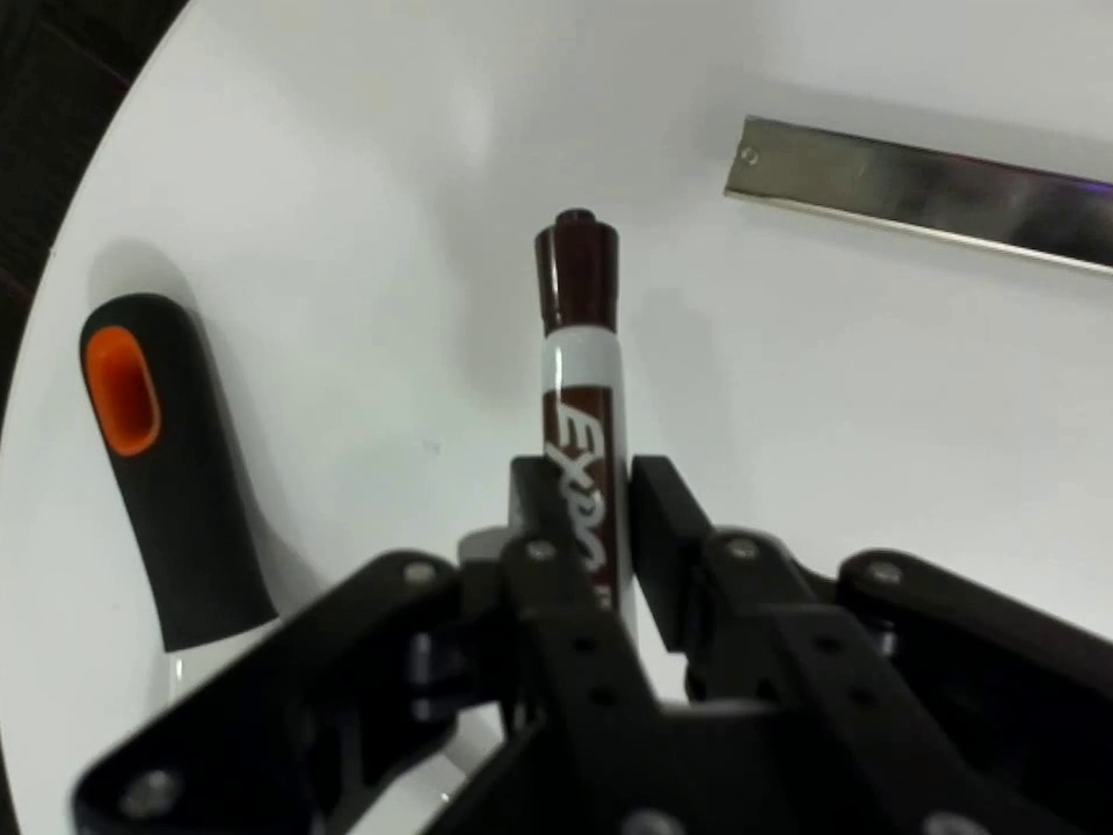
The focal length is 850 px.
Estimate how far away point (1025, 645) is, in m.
0.105
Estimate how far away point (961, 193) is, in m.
0.183
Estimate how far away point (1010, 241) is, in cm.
18.1
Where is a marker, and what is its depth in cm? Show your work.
Pixel: (580, 351)
Endpoints: (542, 423), (623, 419)
Apparent size = √((623 − 542)² + (423 − 419)²) = 81 px
Physical size ≈ 1.6 cm
Distance = focal length × physical size ÷ apparent size = 850 × 1.6 ÷ 81 = 16.8 cm
